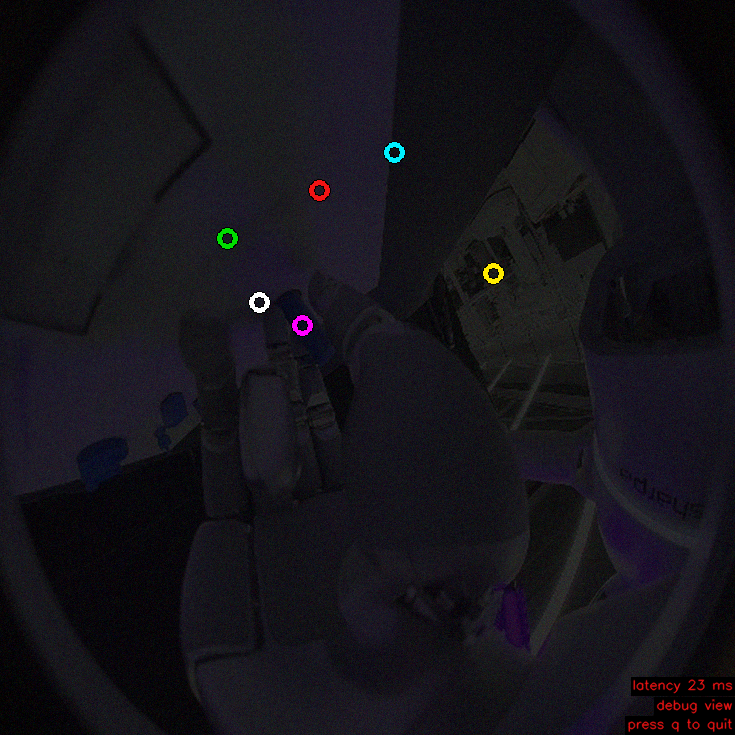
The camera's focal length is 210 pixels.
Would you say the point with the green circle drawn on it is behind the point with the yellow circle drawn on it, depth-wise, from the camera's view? nope
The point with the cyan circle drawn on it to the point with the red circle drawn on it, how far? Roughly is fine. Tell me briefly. I'd say 4 centimetres.
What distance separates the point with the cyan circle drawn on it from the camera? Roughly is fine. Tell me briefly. The camera is 8 centimetres from the point with the cyan circle drawn on it.
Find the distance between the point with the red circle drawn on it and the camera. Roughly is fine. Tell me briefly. 8 centimetres from the camera.
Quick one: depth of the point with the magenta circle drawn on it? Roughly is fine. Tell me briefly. It's roughly 12 centimetres from the lens.
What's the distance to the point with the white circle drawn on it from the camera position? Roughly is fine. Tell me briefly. I'd estimate 12 centimetres.
